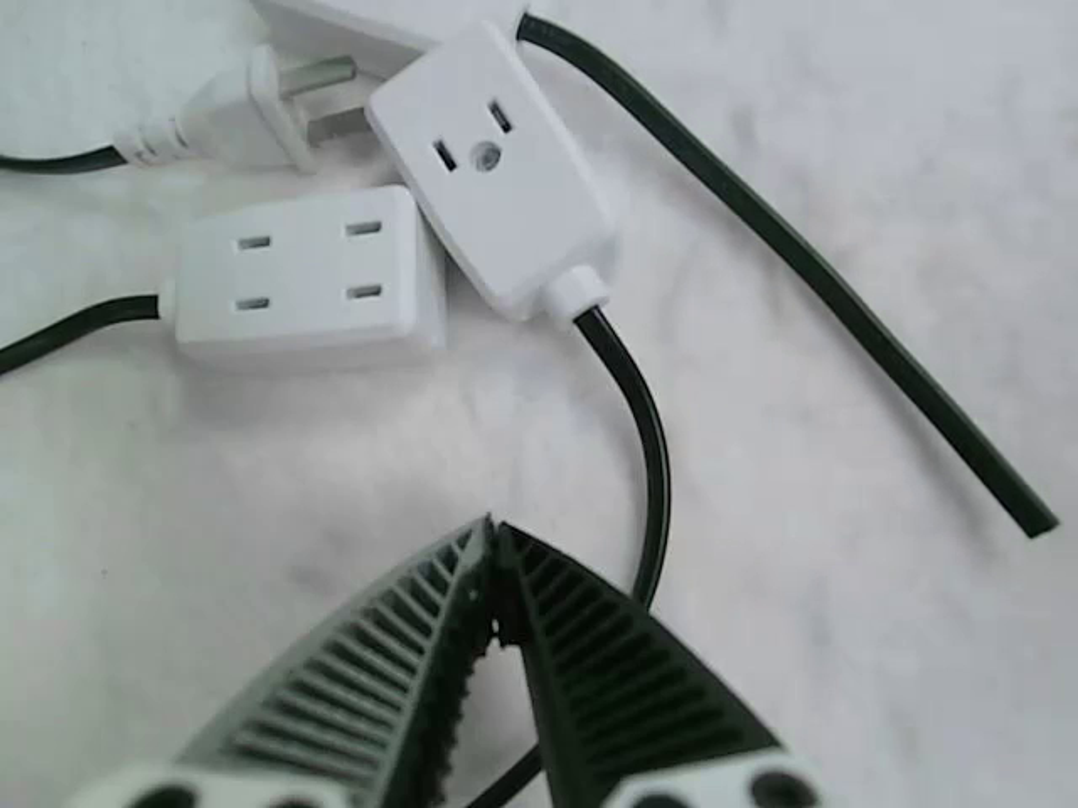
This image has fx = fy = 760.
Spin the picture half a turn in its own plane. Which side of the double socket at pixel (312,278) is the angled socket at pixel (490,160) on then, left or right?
Left
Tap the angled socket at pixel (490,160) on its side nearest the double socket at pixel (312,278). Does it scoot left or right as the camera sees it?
Right
